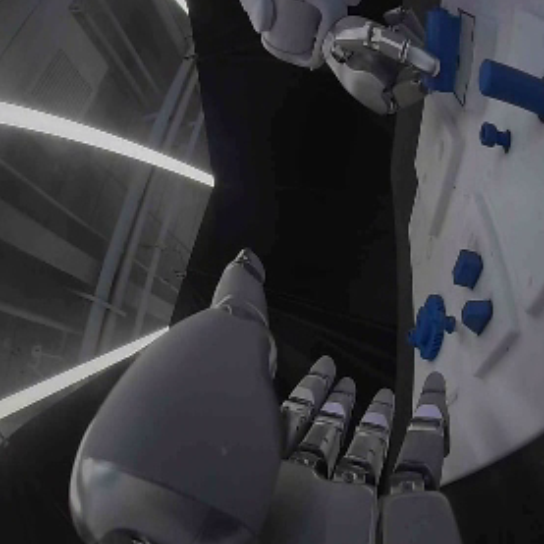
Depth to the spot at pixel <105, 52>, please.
2078 mm from the camera.

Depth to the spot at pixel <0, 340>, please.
1485 mm from the camera.

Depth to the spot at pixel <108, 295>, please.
2098 mm from the camera.

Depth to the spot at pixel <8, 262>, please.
1447 mm from the camera.

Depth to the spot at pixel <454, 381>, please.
198 mm from the camera.

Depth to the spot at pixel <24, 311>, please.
1587 mm from the camera.

